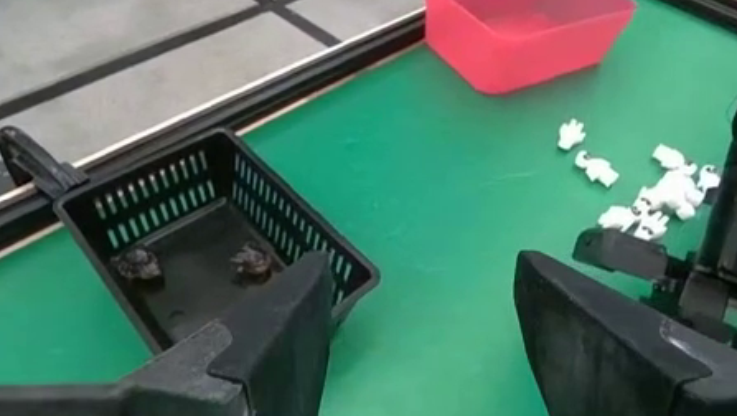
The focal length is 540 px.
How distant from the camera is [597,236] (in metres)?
0.30

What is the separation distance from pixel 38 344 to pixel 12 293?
0.140ft

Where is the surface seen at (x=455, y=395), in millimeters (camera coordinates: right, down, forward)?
(50, 107, 311)

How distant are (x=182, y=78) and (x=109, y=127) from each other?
262 mm

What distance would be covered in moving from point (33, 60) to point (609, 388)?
180.6cm

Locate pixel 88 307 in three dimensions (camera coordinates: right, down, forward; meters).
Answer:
(-0.169, 0.060, 0.326)

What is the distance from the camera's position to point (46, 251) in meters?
0.35

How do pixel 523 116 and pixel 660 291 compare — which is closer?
pixel 660 291

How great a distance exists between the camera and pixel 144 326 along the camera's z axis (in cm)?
25.9

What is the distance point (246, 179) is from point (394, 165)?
4.93 inches

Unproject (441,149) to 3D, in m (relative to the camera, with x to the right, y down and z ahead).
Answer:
(0.060, -0.049, 0.444)

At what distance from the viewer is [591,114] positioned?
19.40 inches

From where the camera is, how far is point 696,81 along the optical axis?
54.8cm

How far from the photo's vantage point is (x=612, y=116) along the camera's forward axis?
19.52 inches

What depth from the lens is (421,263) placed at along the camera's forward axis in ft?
1.21

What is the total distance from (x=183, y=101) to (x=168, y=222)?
120.2 centimetres

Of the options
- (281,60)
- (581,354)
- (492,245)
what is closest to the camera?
(581,354)

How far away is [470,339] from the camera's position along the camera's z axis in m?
0.34

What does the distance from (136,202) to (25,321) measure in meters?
0.09

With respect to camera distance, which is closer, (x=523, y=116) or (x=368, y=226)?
(x=368, y=226)

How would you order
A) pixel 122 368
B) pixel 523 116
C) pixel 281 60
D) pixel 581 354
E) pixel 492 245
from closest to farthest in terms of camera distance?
1. pixel 581 354
2. pixel 122 368
3. pixel 492 245
4. pixel 523 116
5. pixel 281 60

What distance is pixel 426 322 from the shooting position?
1.114 feet

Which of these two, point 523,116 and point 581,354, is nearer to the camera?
point 581,354
